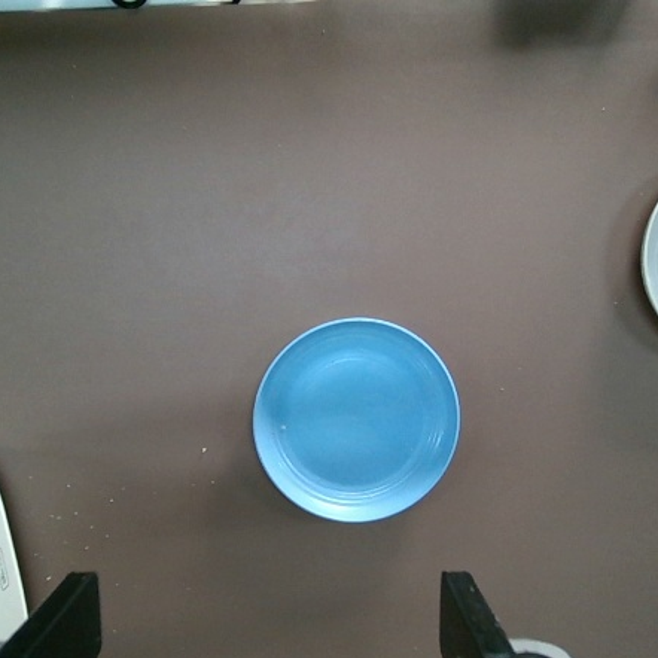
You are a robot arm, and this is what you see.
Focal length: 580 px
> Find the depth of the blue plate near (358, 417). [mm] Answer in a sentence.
The blue plate is at a depth of 567 millimeters.
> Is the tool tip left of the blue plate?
Yep
